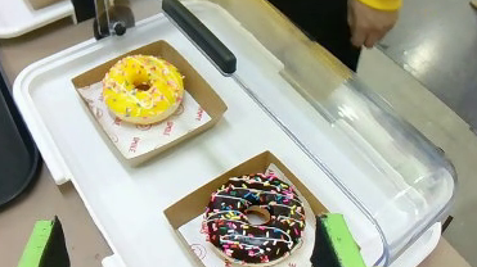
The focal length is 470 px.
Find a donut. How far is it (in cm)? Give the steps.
Position in the image: (265, 195)
Opposite edges: (205, 228), (303, 211)
Size in the image = sqrt((303 - 205)^2 + (228 - 211)^2) = 99 px
Real size ≈ 9.3 cm
Distance = focal length * real size / size in the image = 470 * 9.3 / 99 = 44.2 cm
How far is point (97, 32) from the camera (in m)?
0.584
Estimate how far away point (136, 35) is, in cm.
61.6
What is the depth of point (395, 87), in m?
1.707
